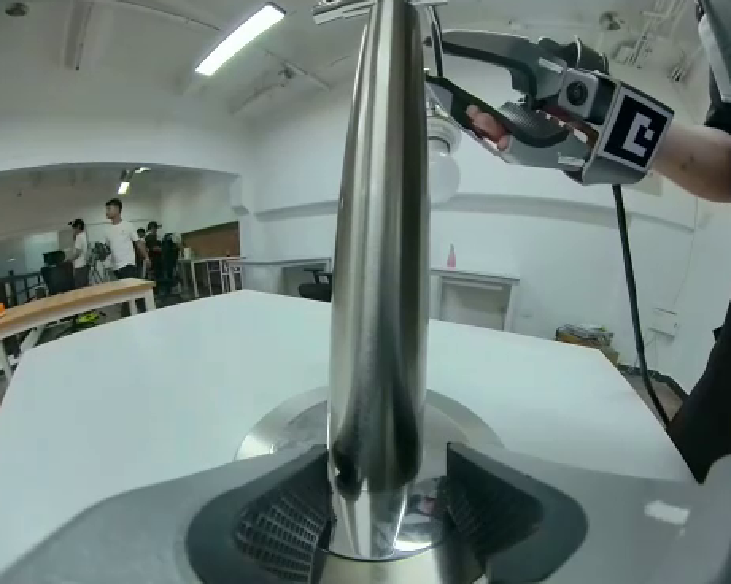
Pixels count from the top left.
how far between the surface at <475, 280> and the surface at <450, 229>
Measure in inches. 28.9 in
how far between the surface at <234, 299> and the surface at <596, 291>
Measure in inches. 105.4 in
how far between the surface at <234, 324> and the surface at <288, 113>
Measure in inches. 152.3 in
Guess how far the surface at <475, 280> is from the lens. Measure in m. 1.854 m
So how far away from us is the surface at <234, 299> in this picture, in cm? 61.2 cm
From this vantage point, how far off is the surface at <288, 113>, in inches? 121.4 in
